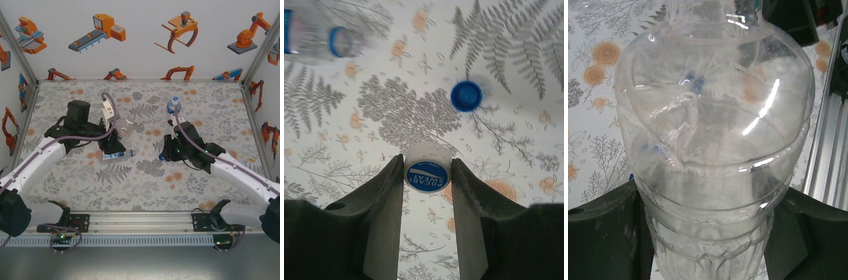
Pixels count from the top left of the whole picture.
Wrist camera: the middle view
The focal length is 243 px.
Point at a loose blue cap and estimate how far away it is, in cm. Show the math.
Location: (466, 96)
Opposite edges: (451, 96), (482, 96)
Size in the image = 482 − 451 = 31 px
Actual size ≈ 3.1 cm
Depth = focal length × actual size ÷ size in the image = 243 × 3.1 ÷ 31 = 24.3 cm
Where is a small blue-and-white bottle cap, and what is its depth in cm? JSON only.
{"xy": [426, 174], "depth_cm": 13.8}
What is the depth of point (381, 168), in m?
0.285
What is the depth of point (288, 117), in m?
0.309
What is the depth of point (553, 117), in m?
0.229
